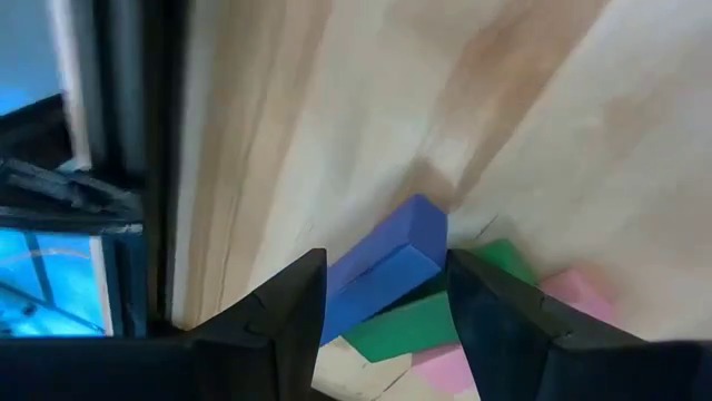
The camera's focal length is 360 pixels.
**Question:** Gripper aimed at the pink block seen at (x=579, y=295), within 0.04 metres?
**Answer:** No.

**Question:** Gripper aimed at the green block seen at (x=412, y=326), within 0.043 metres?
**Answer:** Yes.

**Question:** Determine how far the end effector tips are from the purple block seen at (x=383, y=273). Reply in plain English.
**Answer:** The purple block seen at (x=383, y=273) is located 0.007 metres from the end effector's fingertips.

